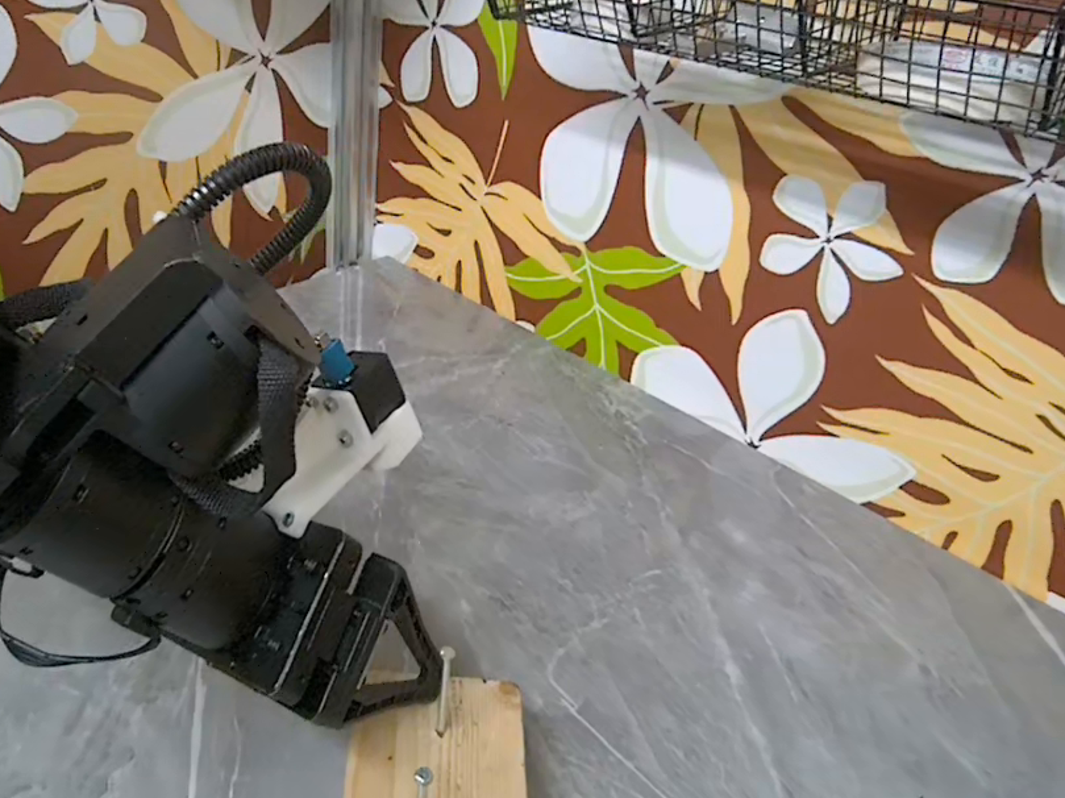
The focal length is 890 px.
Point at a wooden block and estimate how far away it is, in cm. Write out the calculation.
Position in the image: (477, 760)
Edges: (343, 792), (524, 782)
Apparent size = √((524 - 343)² + (792 - 782)²) = 181 px
Actual size ≈ 7.7 cm
Distance from the camera = focal length × actual size / apparent size = 890 × 7.7 / 181 = 37.9 cm
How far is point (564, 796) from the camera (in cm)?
42.3
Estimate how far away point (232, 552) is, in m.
0.347
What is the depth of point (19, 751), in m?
0.426
